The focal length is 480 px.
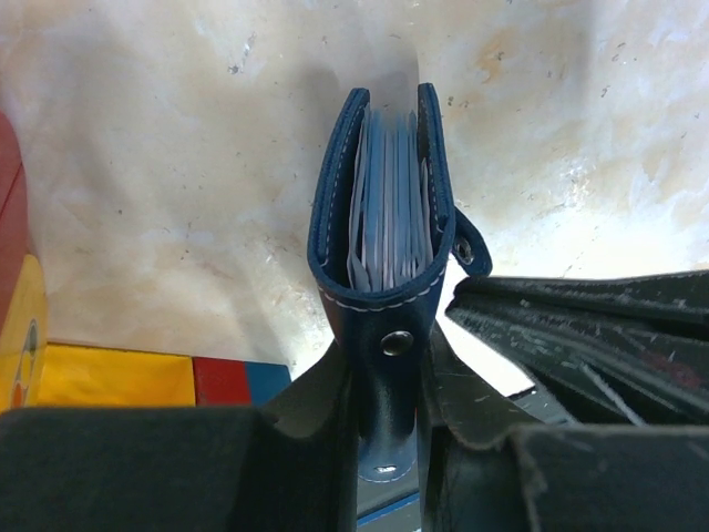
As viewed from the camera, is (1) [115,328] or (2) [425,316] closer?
(2) [425,316]

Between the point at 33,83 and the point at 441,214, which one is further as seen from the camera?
the point at 33,83

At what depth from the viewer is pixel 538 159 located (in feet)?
0.565

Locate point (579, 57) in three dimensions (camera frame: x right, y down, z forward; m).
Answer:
(0.073, -0.068, 0.150)

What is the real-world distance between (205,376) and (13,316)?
7.4 cm

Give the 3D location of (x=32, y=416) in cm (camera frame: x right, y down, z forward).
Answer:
(-2.3, 1.1, 3.6)

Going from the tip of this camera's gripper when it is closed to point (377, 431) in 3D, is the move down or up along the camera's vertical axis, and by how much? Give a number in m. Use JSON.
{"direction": "down", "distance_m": 0.023}

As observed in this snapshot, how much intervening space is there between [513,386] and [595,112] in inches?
6.67

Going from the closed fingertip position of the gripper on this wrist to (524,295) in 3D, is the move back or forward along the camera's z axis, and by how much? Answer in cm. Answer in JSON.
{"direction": "back", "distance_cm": 2.4}

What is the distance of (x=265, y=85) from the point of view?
0.421 feet

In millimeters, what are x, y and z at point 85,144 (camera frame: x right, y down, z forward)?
(-67, -31, 125)

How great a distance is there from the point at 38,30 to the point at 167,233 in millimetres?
59

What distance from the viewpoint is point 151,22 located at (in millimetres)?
112

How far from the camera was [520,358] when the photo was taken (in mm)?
136

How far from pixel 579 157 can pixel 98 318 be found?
0.180 metres

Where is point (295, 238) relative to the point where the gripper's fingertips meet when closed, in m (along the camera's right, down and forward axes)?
(-0.032, -0.028, 0.014)

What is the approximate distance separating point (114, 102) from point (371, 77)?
66 mm

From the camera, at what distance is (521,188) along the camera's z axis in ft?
0.588

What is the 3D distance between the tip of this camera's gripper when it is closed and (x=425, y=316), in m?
0.061

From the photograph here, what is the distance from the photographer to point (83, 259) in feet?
0.477

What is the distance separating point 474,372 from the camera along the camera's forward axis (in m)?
0.097

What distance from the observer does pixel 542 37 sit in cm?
14.2

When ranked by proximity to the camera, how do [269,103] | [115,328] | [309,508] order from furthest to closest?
[115,328]
[269,103]
[309,508]

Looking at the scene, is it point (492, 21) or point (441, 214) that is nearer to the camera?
point (441, 214)

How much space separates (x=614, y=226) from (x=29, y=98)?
8.60 inches

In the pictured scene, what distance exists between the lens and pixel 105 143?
0.415 ft

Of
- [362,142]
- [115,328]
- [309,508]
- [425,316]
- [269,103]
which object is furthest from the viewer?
[115,328]
